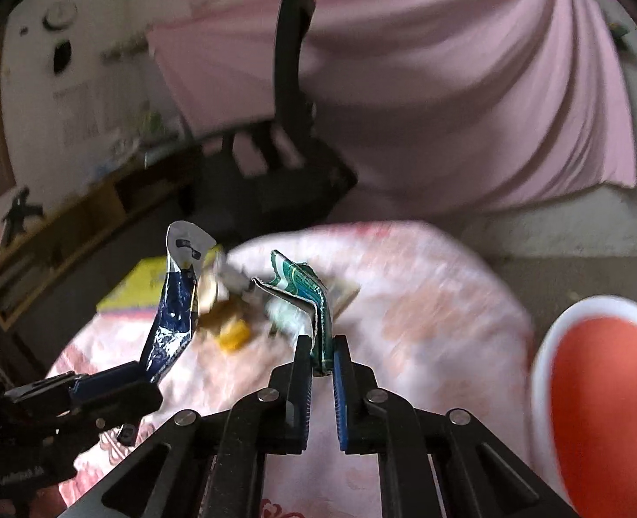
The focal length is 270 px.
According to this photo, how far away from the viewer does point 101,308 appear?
32.5 cm

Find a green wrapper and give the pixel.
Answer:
(307, 296)

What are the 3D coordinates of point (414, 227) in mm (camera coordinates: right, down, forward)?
(119, -41, 319)

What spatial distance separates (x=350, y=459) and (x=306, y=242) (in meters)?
0.225

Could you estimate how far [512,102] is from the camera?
619mm

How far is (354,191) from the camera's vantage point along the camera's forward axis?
0.963 meters

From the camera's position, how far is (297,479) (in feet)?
0.347

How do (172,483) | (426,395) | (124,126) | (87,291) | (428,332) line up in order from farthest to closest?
(124,126) > (87,291) > (428,332) > (426,395) > (172,483)

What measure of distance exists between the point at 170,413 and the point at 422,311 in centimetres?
21.1

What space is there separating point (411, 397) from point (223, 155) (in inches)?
18.18

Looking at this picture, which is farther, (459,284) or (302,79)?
(302,79)

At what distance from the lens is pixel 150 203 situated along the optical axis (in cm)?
77.6

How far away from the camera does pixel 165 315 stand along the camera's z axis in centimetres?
14.2

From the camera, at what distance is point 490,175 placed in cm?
77.6

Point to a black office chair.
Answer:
[285, 165]

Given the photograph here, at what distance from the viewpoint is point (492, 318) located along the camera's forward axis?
0.578 feet

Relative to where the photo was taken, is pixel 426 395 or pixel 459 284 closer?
pixel 426 395

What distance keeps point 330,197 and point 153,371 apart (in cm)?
55.6

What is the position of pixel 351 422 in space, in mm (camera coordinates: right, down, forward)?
(9, 46, 65)
